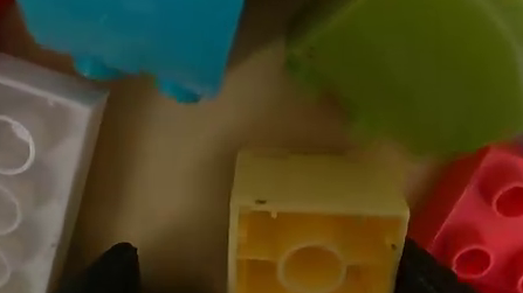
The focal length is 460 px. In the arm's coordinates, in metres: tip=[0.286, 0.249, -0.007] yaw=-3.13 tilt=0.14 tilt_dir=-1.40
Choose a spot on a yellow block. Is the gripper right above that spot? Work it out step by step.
Yellow block: at (311, 202)
Where the gripper would land: (263, 265)
Error right in the picture ≈ 0.008 m
Error up in the picture ≈ 0.019 m
Picture right, in the arm's axes = (cos(yaw), sin(yaw)) = (cos(-3.13), sin(-3.13)) = (-1.000, -0.012)
Picture up, in the arm's axes = (-sin(yaw), cos(yaw)) = (0.012, -1.000)
Move = error right * picture right + error up * picture up = 0.008 * (-1.000, -0.012) + 0.019 * (0.012, -1.000) = (-0.008, -0.019) m
Target = tip + move = (0.286, 0.249) + (-0.008, -0.019) = (0.278, 0.230) m
Distance to move = sqrt((-0.008)^2 + (-0.019)^2) = 0.021 m
Lined up (within 0.02 m)? 0.021 >= 0.02, so no
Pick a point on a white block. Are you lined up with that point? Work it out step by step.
White block: at (0, 176)
Where the gripper would land: (263, 265)
Error right in the picture ≈ -0.055 m
Error up in the picture ≈ 0.019 m
Picture right, in the arm's axes = (cos(yaw), sin(yaw)) = (cos(-3.13), sin(-3.13)) = (-1.000, -0.012)
Picture up, in the arm's axes = (-sin(yaw), cos(yaw)) = (0.012, -1.000)
Move = error right * picture right + error up * picture up = -0.055 * (-1.000, -0.012) + 0.019 * (0.012, -1.000) = (0.055, -0.018) m
Target = tip + move = (0.286, 0.249) + (0.055, -0.018) = (0.341, 0.231) m
Distance to move = sqrt(0.055^2 + (-0.018)^2) = 0.058 m
Lined up (within 0.02 m)? 0.058 >= 0.02, so no
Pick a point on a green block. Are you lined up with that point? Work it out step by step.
Green block: at (439, 49)
Where the gripper would land: (263, 265)
Error right in the picture ≈ 0.026 m
Error up in the picture ≈ 0.049 m
Picture right, in the arm's axes = (cos(yaw), sin(yaw)) = (cos(-3.13), sin(-3.13)) = (-1.000, -0.012)
Picture up, in the arm's axes = (-sin(yaw), cos(yaw)) = (0.012, -1.000)
Move = error right * picture right + error up * picture up = 0.026 * (-1.000, -0.012) + 0.049 * (0.012, -1.000) = (-0.025, -0.049) m
Target = tip + move = (0.286, 0.249) + (-0.025, -0.049) = (0.261, 0.200) m
Distance to move = sqrt((-0.025)^2 + (-0.049)^2) = 0.055 m
Lined up (within 0.02 m)? 0.055 >= 0.02, so no
